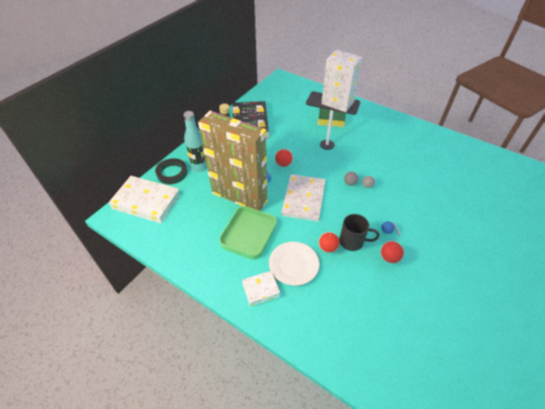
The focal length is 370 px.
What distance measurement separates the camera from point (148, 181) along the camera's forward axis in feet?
4.138

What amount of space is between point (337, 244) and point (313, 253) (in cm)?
7.5

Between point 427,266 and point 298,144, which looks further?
point 298,144

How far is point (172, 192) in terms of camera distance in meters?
1.229

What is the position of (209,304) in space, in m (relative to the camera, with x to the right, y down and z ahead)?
(-0.170, 0.271, 1.010)

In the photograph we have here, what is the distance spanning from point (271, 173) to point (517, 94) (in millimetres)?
1507

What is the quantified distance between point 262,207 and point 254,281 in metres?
0.286

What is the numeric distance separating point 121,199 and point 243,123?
1.621ft

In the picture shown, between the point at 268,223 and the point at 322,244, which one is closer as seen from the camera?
the point at 322,244

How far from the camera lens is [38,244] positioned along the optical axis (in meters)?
1.908

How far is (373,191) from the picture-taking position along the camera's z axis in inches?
50.17

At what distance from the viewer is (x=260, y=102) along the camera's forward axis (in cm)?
154.7

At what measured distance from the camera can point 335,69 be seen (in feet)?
3.783

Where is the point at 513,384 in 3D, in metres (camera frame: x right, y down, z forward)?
(0.567, 0.424, 0.879)

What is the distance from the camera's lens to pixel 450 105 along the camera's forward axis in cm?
217.8

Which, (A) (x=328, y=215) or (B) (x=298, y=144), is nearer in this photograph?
(A) (x=328, y=215)

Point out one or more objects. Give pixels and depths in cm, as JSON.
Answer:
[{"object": "book", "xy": [145, 199], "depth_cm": 121.0}, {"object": "bottle", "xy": [194, 144], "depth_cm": 123.4}, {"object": "box", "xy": [235, 159], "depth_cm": 107.9}]

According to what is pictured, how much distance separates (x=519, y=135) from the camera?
8.049 feet
